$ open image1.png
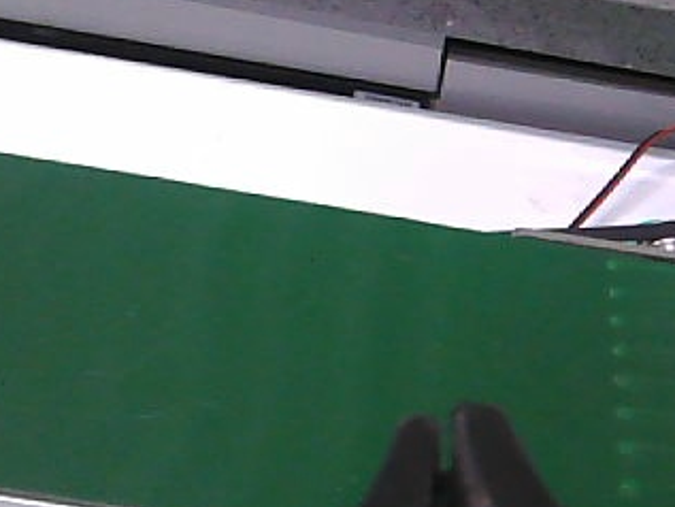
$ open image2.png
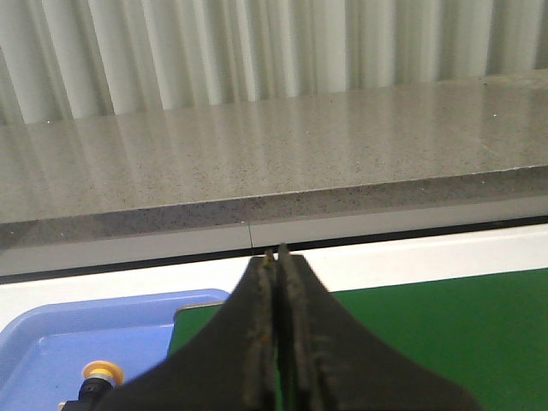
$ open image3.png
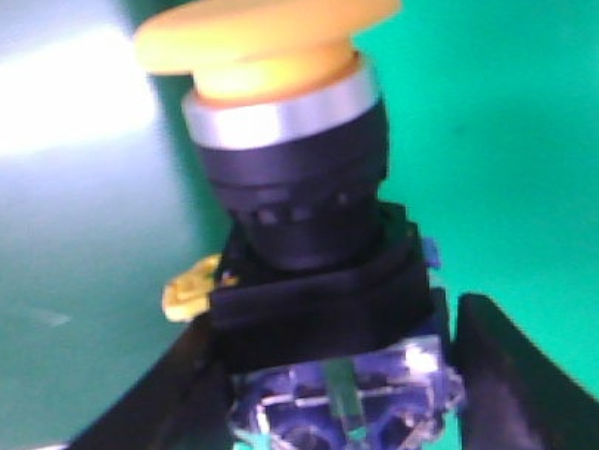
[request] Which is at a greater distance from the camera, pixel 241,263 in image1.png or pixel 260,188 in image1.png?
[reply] pixel 260,188 in image1.png
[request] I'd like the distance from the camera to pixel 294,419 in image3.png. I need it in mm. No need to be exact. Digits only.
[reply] 107
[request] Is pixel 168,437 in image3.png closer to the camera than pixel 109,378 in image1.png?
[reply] Yes.
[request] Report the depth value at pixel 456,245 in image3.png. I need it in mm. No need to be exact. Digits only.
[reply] 231
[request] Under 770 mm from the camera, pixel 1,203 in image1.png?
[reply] Yes.
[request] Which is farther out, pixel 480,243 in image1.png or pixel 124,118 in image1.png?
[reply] pixel 124,118 in image1.png
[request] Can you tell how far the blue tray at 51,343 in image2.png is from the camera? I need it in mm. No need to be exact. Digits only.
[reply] 484
